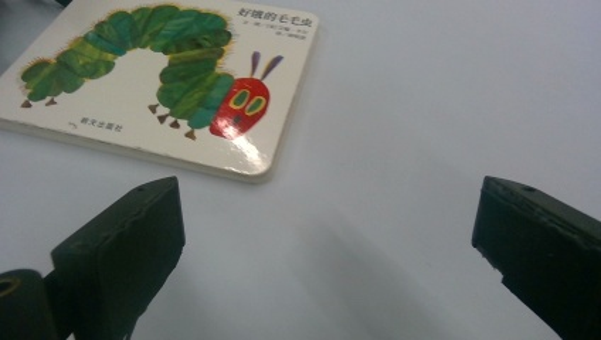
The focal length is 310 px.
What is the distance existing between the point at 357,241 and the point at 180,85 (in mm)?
133

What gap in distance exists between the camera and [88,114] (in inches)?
6.81

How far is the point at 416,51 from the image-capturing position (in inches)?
7.93

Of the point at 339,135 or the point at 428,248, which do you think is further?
the point at 339,135

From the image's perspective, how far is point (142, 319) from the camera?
0.439 feet

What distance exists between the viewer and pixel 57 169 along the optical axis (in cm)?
17.3

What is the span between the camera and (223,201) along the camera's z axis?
158mm

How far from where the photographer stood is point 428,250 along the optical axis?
0.142 metres

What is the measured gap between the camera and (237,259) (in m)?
0.144

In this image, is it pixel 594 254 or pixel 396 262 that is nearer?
pixel 594 254

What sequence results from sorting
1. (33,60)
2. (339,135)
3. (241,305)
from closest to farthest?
(241,305)
(339,135)
(33,60)

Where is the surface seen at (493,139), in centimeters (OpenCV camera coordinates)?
(10.7, -1.7, 16.8)

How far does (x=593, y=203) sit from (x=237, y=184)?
0.579ft

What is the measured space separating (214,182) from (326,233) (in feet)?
0.213

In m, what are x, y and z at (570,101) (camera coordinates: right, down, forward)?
(0.157, -0.040, 0.178)

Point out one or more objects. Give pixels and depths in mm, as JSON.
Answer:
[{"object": "book", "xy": [166, 85], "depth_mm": 181}]

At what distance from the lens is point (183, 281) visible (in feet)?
0.461

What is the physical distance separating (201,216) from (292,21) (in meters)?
0.139
